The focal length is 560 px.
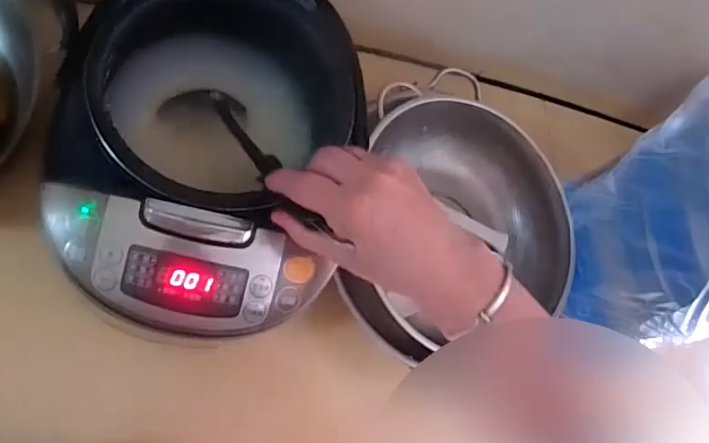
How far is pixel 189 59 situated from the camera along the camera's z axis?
0.498m

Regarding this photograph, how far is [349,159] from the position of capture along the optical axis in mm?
350

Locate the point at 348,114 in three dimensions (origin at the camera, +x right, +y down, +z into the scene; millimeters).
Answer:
(-4, -92, 479)

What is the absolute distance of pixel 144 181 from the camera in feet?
1.272

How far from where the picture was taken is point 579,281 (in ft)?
2.130

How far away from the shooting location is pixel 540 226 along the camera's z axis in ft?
2.281

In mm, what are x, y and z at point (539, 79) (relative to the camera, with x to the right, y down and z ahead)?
(304, -208, 826)

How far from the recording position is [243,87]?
531 millimetres

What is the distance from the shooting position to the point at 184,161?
516 mm

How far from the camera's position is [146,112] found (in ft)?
1.645

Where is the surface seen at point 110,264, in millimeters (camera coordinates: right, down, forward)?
(-165, 31, 352)

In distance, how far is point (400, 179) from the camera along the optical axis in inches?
13.41
